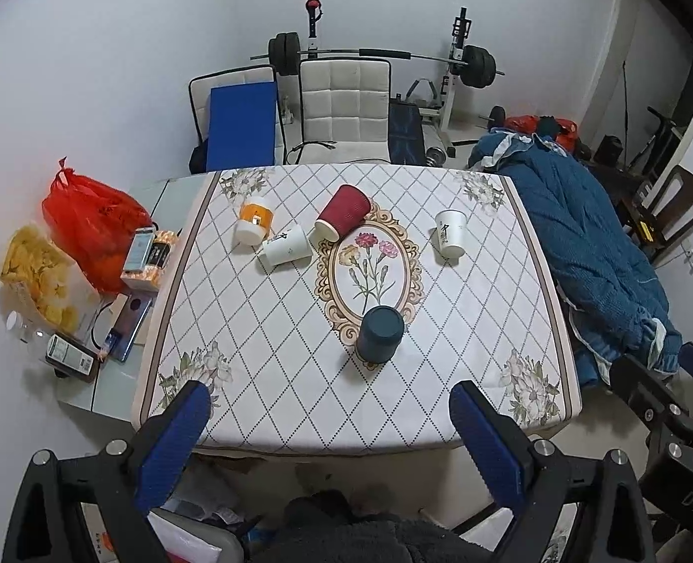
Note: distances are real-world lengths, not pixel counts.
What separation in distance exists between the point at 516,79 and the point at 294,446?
9.329ft

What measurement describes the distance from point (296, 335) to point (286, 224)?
268 millimetres

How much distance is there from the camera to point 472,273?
621 millimetres

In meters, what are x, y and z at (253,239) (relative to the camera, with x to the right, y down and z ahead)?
(-0.192, -0.089, 0.615)

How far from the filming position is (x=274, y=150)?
120.4cm

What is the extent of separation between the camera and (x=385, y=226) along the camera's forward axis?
2.236ft

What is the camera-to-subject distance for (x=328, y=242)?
65.3cm

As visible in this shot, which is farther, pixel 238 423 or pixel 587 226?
pixel 587 226

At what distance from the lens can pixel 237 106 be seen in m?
1.083

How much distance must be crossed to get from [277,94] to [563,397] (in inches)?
55.42

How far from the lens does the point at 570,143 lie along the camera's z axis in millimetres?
1829

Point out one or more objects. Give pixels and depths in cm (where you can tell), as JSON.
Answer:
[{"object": "patterned tablecloth", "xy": [275, 345], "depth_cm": 53.0}, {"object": "dark teal cup", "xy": [380, 332], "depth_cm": 43.9}, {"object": "snack bag", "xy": [43, 280]}, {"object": "blue quilt", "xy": [590, 254], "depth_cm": 106.2}, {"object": "white cup", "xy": [286, 246], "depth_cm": 57.9}, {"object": "red bag", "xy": [86, 219], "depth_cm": 47.8}]

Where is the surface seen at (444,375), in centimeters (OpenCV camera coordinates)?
(17.5, 16.4, 50.7)

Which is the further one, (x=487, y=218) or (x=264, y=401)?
(x=487, y=218)

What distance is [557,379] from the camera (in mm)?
496

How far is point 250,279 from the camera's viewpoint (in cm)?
60.2

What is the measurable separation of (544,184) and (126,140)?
193.5 centimetres

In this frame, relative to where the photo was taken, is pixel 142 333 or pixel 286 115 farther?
pixel 286 115
